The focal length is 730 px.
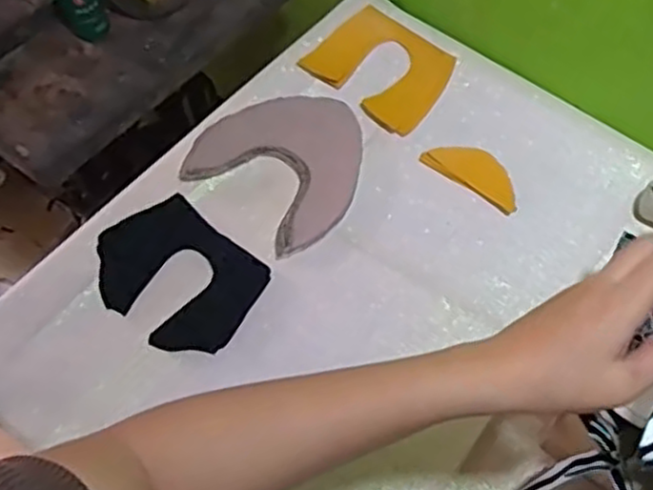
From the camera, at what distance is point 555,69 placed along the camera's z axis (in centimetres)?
78.8

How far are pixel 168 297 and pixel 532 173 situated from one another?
384 millimetres

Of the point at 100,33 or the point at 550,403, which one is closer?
the point at 550,403

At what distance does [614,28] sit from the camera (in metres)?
0.682

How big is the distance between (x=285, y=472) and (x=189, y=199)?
1.368 ft

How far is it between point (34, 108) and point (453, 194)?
47.1 cm

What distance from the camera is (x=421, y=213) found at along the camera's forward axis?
0.734 m

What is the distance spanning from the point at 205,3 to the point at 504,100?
38.6 centimetres

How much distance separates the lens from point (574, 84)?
78.2 centimetres

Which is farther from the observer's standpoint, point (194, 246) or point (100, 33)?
point (100, 33)

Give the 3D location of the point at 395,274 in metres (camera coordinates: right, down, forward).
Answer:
(0.067, 0.028, 0.704)

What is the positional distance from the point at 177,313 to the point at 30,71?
1.190 feet

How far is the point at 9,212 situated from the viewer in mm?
1594

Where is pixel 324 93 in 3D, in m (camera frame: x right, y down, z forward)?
(-0.001, -0.166, 0.803)

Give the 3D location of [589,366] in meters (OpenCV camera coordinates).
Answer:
(0.135, 0.062, 0.361)

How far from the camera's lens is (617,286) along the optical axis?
1.208 feet

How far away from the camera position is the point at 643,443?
1.368ft

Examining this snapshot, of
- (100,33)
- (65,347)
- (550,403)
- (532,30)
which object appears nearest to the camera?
(550,403)

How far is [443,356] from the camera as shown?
0.392 m

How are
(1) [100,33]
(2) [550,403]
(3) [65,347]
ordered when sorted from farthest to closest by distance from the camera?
(1) [100,33], (3) [65,347], (2) [550,403]

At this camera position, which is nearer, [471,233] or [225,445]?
[225,445]

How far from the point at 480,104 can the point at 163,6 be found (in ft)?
1.278

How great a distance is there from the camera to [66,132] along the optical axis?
81.1 cm
